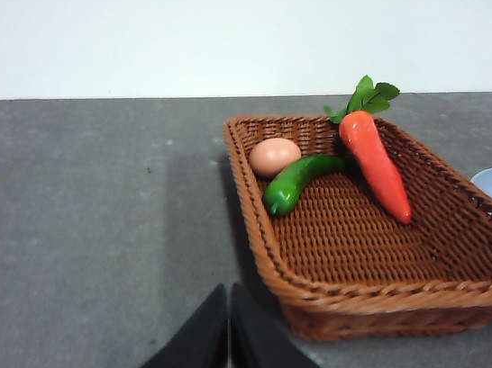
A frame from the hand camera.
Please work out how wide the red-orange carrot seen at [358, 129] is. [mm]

29mm.

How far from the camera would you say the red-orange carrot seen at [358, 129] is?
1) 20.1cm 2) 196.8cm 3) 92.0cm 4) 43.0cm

4

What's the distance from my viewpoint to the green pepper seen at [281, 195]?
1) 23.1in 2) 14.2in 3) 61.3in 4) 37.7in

2

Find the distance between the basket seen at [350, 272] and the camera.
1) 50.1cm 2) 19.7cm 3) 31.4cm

3

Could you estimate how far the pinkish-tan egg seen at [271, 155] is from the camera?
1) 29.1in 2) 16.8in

2

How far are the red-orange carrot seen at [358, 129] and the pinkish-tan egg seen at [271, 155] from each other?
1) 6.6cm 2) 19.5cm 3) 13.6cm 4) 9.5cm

4

